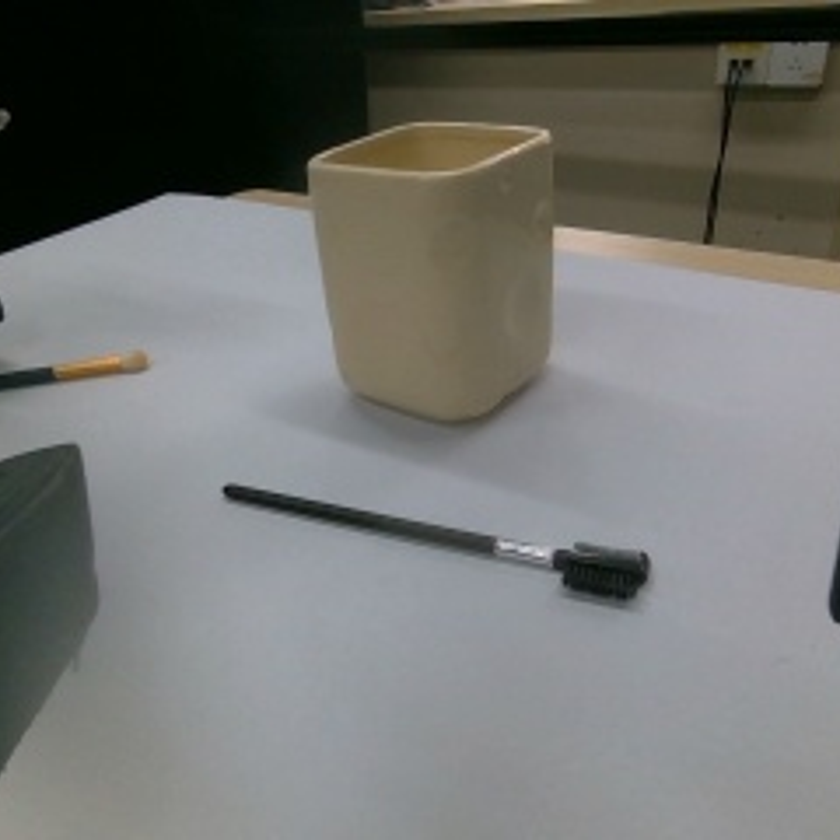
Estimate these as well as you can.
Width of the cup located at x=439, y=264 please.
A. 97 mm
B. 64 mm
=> A
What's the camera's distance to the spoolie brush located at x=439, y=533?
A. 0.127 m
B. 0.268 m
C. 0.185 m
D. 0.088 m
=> B
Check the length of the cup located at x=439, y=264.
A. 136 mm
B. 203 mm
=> A
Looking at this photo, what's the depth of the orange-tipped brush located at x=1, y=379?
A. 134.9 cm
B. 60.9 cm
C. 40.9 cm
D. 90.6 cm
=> C
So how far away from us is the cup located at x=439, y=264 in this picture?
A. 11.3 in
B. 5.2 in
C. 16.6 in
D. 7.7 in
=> A
